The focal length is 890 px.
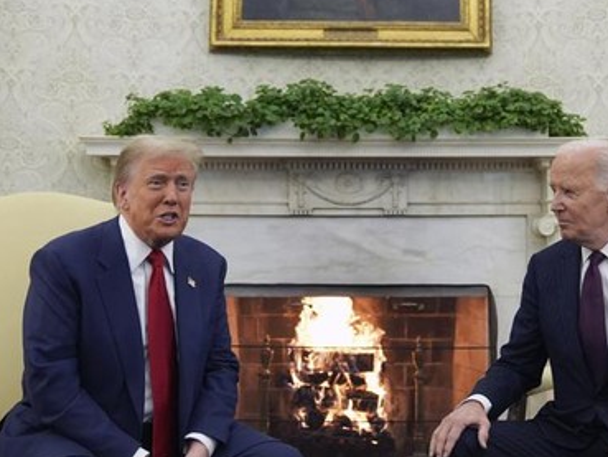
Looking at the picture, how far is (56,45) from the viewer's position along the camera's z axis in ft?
16.0

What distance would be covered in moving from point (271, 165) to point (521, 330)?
2.24 meters

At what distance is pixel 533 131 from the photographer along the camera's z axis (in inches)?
180

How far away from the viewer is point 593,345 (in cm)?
249

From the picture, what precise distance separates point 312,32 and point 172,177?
2.73 meters

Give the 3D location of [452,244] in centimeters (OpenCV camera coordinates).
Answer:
(79, 9, 470)

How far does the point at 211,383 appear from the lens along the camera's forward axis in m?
2.55

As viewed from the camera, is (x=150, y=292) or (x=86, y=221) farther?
(x=86, y=221)

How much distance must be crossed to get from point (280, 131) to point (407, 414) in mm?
1630

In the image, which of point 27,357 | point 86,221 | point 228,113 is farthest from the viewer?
point 228,113

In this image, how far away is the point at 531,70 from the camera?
16.2ft

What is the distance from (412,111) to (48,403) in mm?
2796

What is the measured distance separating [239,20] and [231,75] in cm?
31

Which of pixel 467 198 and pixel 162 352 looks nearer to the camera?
pixel 162 352

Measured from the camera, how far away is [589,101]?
489 cm

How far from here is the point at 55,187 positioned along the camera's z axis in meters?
4.83

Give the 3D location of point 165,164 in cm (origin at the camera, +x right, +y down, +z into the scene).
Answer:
(-37, -18, 243)

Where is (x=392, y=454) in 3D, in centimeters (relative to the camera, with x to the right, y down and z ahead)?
(47, 117, 469)

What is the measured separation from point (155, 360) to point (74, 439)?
29 cm

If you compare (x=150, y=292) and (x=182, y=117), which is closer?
(x=150, y=292)

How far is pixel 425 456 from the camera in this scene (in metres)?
4.68

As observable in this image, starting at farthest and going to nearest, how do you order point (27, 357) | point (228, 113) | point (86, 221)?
point (228, 113), point (86, 221), point (27, 357)

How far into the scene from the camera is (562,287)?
257cm
